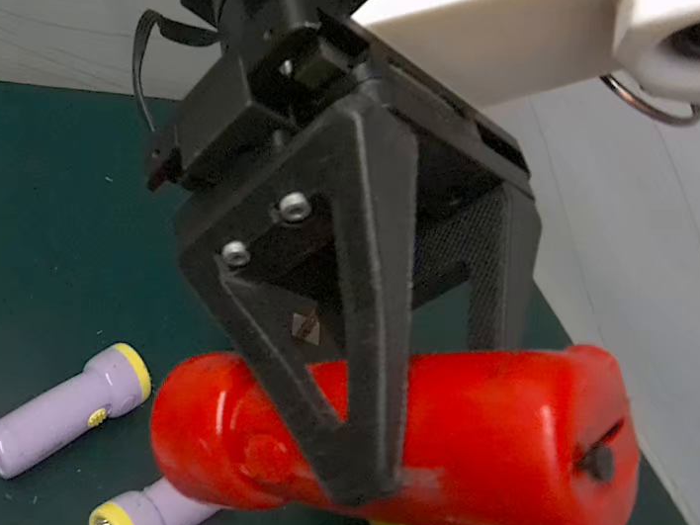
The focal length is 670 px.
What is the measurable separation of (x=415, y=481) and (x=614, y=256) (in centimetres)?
71.1

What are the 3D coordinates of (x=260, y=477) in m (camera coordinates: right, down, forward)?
(-0.022, 0.050, 0.165)

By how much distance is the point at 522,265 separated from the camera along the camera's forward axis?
0.191 meters

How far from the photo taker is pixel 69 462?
1.420 ft

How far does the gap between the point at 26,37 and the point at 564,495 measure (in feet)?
2.307

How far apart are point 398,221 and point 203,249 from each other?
1.92 inches

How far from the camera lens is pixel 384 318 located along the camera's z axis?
0.141 metres

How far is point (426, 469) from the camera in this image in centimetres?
14.4

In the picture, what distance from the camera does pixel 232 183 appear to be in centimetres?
16.7

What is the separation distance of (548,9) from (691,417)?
0.670m

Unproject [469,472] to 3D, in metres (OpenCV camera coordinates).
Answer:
(0.021, 0.038, 0.140)

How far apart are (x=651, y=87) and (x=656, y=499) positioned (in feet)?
2.157

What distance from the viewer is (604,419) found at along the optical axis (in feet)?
0.491

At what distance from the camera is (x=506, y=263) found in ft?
0.600

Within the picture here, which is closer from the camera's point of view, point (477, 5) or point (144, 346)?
point (477, 5)

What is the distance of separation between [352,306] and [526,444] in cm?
3.9

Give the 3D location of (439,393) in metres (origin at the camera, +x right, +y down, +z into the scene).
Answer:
(0.017, 0.025, 0.149)

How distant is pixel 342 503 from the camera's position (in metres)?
0.144

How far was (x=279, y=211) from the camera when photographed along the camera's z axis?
0.157 m
